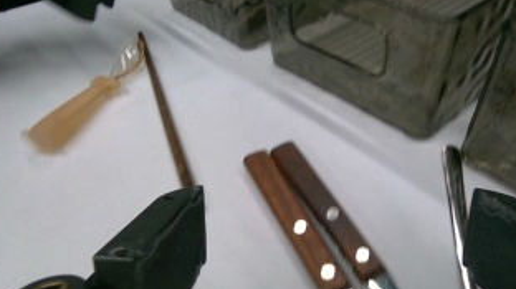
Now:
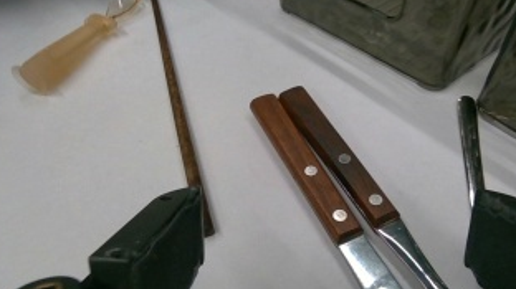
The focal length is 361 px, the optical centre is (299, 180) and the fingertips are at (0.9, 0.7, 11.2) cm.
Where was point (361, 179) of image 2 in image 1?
[348, 231]
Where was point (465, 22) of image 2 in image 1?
[443, 76]
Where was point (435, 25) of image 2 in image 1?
[416, 80]
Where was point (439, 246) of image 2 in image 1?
out of view
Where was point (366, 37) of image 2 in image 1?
[353, 90]
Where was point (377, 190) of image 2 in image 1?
[365, 243]
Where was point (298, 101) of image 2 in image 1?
[289, 155]
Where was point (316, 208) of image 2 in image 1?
[306, 266]
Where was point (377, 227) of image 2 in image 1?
[365, 282]
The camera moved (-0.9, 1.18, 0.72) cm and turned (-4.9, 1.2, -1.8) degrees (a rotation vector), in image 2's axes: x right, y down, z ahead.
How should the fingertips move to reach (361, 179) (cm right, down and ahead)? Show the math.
In image 1: (348, 231)
Lens distortion: small
With the camera's turn undone = (348, 231) rotated by (4.9, -1.2, 1.8) degrees = (339, 201)
Parallax in x = 339 - 361 = -22 px
Pixels from centre = 339 - 299 = 40 px
Depth = (focal length * move right - pixels from centre * move ahead) / parallax = (361 * (-0.9) - 40 * 0.72) / (-22) = (-324.9 - 28.8) / (-22) = -353.7 / (-22) = 16.1 cm
Right of the camera = (x - centre x) * depth / focal length = (361 - 299) * 16.1 / 361 = 2.8 cm
Down from the camera = (y - centre y) * depth / focal length = (179 - 180) * 16.1 / 361 = 0.0 cm
Offset = (right, down, depth) - fingertips = (2.8, 0.0, 16.1) - (0.9, 0.7, 11.2) = (1.9, -0.7, 4.9) cm
Would the fingertips close on that exact spot? no
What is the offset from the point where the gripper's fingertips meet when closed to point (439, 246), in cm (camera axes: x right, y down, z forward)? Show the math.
In image 1: out of view, so can't triangulate
Depth ~ 15.1 cm
Right of the camera = (x - centre x) * depth / focal length = (439 - 299) * 15.1 / 361 = 5.9 cm
Down from the camera = (y - centre y) * depth / focal length = (246 - 180) * 15.1 / 361 = 2.8 cm
Offset = (right, down, depth) - fingertips = (5.9, 2.8, 15.1) - (0.9, 0.7, 11.2) = (5.0, 2.1, 3.9) cm
Would the fingertips close on that exact spot? no
